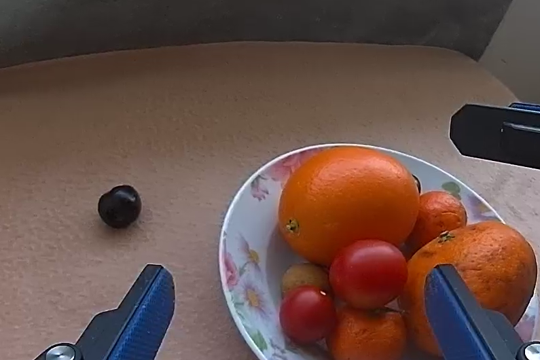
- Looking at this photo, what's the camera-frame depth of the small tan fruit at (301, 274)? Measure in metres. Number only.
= 0.196
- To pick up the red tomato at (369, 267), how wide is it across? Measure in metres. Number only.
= 0.034
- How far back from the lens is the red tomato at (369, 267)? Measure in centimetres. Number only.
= 17.0
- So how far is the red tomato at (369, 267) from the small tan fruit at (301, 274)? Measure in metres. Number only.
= 0.040
